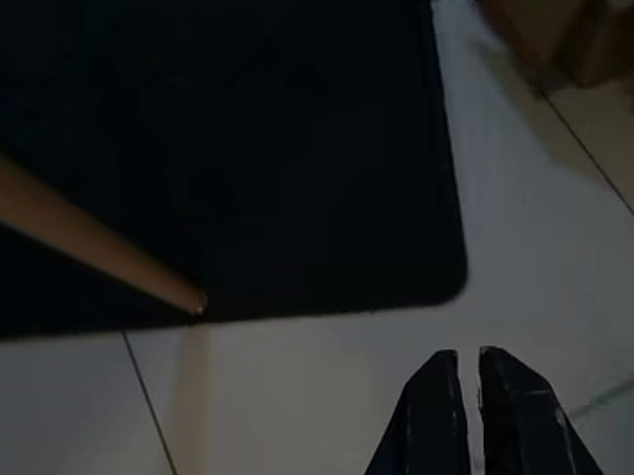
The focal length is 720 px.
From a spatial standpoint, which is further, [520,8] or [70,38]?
[70,38]

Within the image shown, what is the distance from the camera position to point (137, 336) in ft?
2.514

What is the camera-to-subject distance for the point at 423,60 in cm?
88.8

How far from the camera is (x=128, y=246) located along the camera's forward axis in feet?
2.215

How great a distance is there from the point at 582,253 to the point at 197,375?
42.1cm

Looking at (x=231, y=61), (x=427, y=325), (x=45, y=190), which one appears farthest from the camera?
(x=231, y=61)

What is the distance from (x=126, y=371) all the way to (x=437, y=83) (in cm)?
48.2

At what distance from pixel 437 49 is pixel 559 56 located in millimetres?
150

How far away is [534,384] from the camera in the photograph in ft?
0.307

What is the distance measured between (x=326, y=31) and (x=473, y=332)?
43.5cm

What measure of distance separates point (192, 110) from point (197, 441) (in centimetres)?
39.9

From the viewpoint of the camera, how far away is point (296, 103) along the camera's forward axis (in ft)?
2.883

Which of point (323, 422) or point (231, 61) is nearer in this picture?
point (323, 422)

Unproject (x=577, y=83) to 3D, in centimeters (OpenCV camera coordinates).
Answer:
(30.6, -18.3, 82.3)

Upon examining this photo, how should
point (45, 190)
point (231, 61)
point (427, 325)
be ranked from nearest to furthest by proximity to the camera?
point (45, 190) → point (427, 325) → point (231, 61)

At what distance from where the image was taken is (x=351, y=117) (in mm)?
861

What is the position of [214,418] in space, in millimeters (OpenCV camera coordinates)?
(-98, 174, 700)

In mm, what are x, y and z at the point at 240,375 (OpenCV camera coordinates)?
(-74, 136, 717)

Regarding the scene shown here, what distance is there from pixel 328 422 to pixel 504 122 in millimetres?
403

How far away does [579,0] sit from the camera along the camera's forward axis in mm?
675

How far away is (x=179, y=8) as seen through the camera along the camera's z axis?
37.90 inches

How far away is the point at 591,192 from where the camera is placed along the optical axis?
2.545ft
